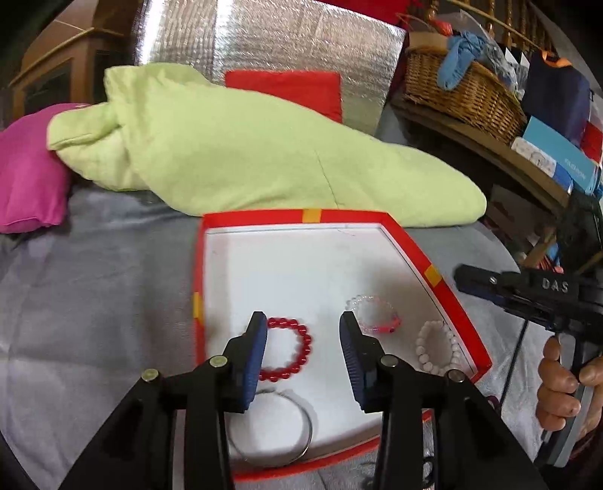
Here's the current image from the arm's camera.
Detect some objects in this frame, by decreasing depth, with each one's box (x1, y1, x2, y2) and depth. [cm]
1. red cushion: [225, 70, 342, 123], 65.7 cm
2. white tray with red border: [193, 209, 491, 481], 26.1 cm
3. light green pillow: [48, 63, 486, 227], 23.5 cm
4. white bead bracelet: [416, 320, 461, 375], 18.2 cm
5. red bead bracelet: [259, 317, 312, 382], 17.3 cm

